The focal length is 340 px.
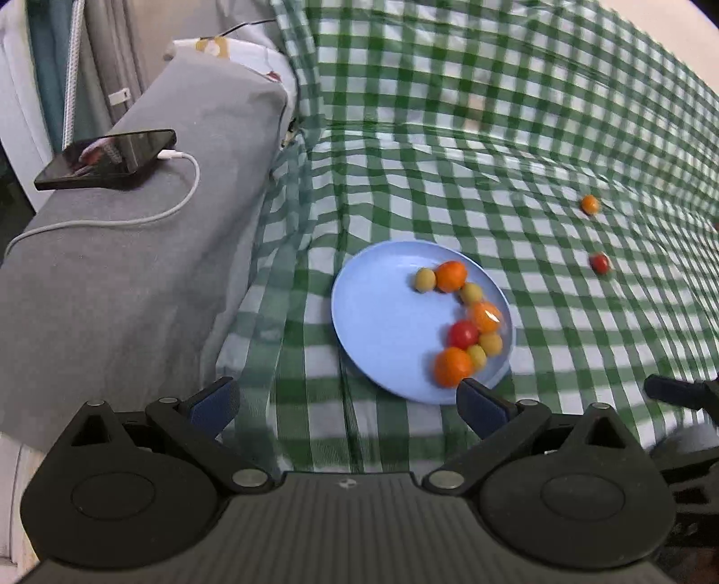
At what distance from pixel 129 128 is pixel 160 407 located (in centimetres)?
34.7

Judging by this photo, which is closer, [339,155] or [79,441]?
[79,441]

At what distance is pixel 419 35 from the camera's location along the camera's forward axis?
467mm

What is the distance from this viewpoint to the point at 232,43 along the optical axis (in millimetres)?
437

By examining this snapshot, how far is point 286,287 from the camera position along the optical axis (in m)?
0.333

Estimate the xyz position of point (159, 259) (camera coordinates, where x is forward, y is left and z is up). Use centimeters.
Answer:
(21.9, 14.2, 3.1)

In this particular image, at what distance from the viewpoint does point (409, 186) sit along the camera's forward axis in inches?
19.12

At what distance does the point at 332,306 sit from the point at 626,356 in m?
0.405

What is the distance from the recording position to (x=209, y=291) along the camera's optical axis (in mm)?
288

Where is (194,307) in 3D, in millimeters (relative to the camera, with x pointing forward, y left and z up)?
(261, 131, -6)

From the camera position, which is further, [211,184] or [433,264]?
[433,264]

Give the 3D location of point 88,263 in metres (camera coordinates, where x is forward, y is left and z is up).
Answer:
(0.179, 0.182, 0.025)

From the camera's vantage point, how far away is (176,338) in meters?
0.229

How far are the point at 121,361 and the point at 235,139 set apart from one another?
0.902 ft

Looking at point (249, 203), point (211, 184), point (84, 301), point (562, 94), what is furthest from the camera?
point (562, 94)

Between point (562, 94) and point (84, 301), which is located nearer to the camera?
point (84, 301)

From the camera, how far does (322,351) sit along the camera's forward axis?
0.320 metres

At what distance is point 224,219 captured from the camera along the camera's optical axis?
0.304 metres

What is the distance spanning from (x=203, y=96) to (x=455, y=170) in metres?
0.414

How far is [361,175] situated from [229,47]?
349 millimetres

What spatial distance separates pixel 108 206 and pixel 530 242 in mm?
523

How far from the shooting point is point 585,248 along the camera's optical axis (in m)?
0.455

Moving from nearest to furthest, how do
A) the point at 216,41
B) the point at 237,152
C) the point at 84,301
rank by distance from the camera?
the point at 84,301
the point at 237,152
the point at 216,41
